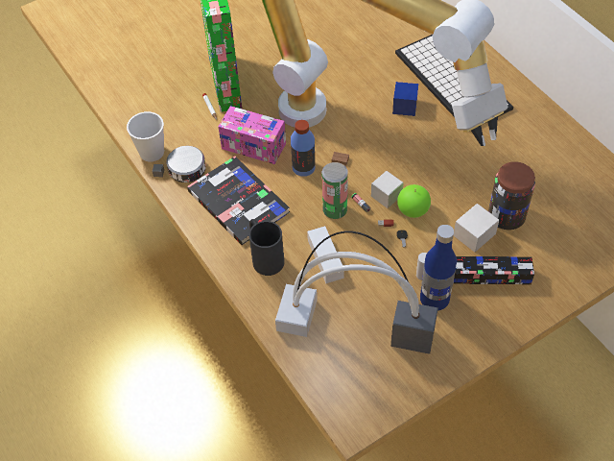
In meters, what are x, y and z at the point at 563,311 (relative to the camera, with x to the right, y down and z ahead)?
(0.510, 0.161, 1.835)

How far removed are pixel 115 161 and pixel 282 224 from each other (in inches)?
43.43

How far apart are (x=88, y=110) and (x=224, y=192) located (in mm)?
1205

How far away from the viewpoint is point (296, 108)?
2115mm

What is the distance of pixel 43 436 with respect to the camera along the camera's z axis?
2.378 metres

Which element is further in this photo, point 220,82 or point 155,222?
point 155,222

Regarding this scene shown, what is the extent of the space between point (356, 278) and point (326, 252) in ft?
0.266

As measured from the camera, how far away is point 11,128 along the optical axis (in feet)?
9.872

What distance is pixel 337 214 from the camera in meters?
1.966

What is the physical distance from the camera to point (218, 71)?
6.790ft

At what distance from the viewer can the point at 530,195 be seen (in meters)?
1.869

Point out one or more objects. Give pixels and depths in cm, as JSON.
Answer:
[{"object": "box", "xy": [494, 270], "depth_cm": 184.9}, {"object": "jar", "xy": [512, 194], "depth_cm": 185.6}]

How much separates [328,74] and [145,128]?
0.468 meters

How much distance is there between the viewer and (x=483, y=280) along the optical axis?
6.124ft

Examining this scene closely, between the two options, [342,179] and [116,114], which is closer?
[342,179]

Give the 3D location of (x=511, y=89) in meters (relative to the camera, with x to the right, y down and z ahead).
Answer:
(0.486, -0.334, 2.191)

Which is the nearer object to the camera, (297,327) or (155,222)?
(297,327)

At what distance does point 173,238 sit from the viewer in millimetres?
2733
